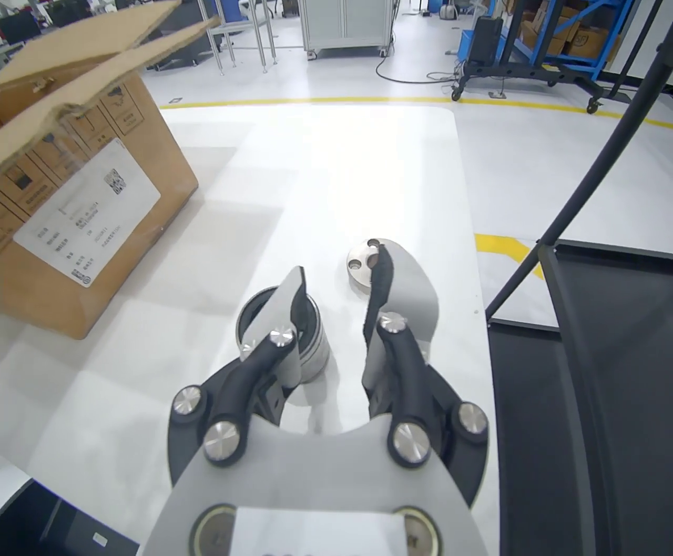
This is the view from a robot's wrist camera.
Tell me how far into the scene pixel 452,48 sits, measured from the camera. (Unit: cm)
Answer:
roughly 265.9 cm
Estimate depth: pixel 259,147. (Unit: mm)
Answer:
roughly 397 mm
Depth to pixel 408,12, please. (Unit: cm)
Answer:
roughly 394.0 cm
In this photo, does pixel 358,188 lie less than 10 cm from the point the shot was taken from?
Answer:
no
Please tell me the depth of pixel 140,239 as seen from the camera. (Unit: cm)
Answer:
roughly 27.6 cm
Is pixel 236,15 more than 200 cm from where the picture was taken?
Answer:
yes
